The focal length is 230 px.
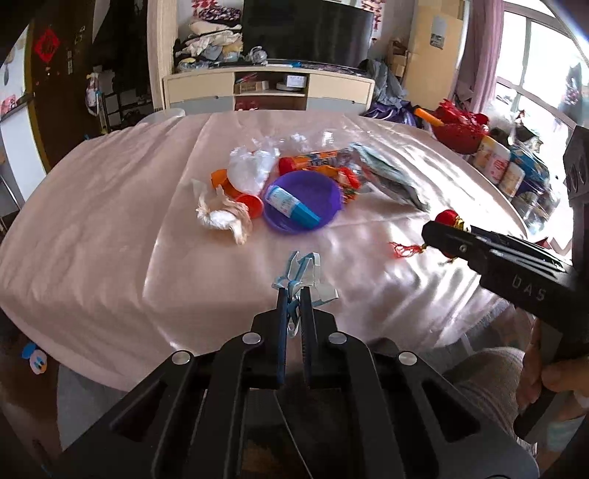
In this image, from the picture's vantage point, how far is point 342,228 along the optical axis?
223mm

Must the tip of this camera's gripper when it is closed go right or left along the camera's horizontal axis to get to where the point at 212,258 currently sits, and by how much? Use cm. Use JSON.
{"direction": "left", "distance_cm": 6.9}

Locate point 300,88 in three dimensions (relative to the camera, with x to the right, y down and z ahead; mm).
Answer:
(36, -1039, 1343)

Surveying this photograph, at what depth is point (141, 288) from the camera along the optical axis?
151 millimetres

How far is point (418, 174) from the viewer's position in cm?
33.8

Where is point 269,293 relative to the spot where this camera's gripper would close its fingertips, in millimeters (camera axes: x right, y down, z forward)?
(-19, 7, 36)

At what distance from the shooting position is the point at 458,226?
136 mm

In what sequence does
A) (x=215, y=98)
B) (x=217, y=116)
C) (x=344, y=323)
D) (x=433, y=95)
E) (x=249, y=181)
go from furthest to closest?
(x=433, y=95)
(x=215, y=98)
(x=217, y=116)
(x=249, y=181)
(x=344, y=323)

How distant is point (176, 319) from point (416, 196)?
0.874 ft

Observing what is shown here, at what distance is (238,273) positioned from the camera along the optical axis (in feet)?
0.572

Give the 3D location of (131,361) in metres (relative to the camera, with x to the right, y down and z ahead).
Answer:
(-0.119, 0.090, 0.114)

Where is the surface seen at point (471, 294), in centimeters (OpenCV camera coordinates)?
(18.3, 6.0, 17.7)

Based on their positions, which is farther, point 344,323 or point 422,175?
point 422,175

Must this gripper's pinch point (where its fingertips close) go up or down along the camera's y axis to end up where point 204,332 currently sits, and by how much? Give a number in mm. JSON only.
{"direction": "down", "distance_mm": 32}

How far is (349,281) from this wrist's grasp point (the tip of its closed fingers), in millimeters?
66

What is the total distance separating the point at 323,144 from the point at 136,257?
0.240 meters

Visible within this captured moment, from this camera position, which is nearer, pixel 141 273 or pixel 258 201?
pixel 141 273

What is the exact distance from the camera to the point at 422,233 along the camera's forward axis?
0.145 meters

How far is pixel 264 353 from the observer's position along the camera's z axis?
71mm

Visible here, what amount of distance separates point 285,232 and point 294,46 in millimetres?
1861

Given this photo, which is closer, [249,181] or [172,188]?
[249,181]

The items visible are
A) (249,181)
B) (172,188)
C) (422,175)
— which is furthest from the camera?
(422,175)

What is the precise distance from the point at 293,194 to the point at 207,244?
0.095m

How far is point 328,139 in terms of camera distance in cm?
25.9

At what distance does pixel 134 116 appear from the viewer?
4.536 ft

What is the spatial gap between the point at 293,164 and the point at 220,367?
234 millimetres

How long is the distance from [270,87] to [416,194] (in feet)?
5.170
